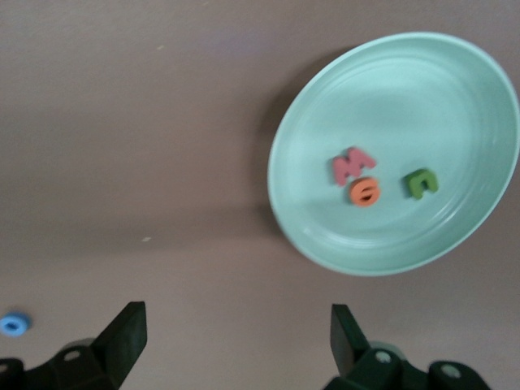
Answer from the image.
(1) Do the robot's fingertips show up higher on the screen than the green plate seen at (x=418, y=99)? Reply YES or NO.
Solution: NO.
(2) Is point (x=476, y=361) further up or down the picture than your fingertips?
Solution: Down.
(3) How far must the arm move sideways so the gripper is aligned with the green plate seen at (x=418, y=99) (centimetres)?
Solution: 13.4 cm right.
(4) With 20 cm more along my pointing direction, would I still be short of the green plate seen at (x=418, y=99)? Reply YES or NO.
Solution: NO.
